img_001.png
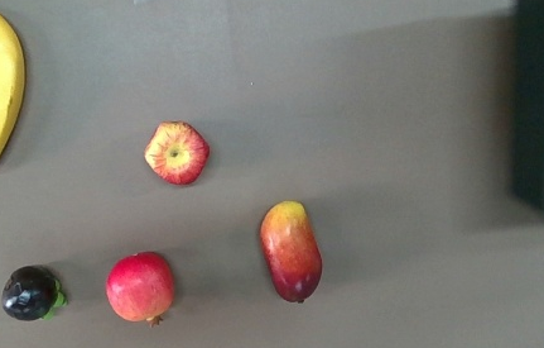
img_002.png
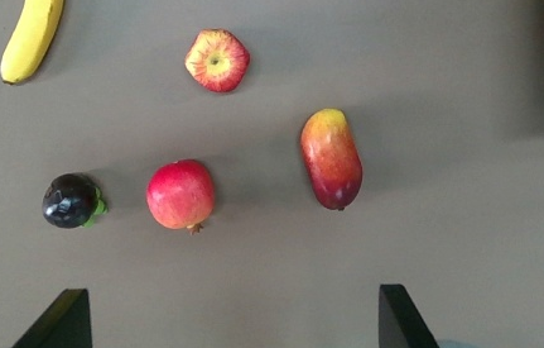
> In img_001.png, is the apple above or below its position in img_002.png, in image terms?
below
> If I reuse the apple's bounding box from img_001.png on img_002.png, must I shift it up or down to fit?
up
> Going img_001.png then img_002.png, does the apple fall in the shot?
no
